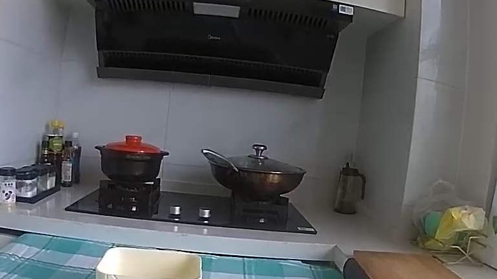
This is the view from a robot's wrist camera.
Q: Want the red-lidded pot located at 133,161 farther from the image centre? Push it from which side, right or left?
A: Right
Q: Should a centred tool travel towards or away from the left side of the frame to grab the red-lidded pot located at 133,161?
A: Towards
